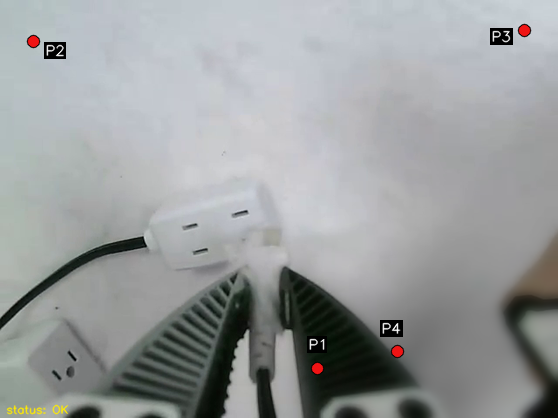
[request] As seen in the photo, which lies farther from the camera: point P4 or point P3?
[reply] Point P4.
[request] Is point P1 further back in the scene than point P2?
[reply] No.
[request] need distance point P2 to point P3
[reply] 0.172 metres.
